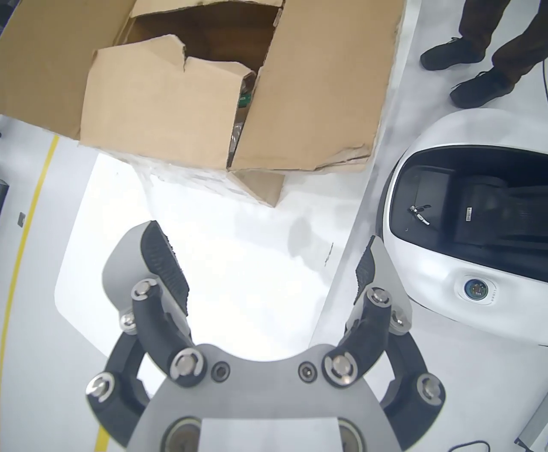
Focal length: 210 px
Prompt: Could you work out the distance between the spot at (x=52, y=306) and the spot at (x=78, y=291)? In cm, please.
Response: 145.6 centimeters or so.

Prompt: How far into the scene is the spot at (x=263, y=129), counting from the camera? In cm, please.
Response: The camera is 16.1 centimeters from the spot at (x=263, y=129).

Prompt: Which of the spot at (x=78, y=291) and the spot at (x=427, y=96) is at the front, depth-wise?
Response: The spot at (x=78, y=291), I think.

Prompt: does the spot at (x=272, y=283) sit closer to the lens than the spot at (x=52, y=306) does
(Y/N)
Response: Y

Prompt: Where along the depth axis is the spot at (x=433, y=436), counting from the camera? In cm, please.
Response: 66.9 centimeters or so.

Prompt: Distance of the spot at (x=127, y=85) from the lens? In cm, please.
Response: Maybe 22.0 centimeters.

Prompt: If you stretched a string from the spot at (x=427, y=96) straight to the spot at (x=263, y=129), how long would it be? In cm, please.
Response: ~109.8 centimeters

